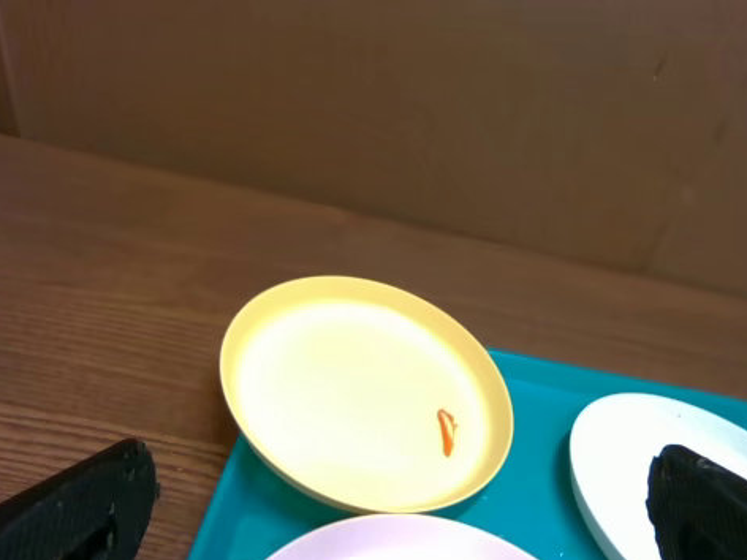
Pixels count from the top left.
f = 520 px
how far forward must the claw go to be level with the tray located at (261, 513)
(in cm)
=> ~11.0 cm.
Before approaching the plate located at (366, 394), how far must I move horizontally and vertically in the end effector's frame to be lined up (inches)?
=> Left by 0.9 in and down by 5.5 in.
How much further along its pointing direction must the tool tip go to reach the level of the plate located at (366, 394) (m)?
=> ~0.199 m.
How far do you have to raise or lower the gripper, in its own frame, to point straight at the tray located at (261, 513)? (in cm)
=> Down by 14.4 cm.
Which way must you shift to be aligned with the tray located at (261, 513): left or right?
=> Left.
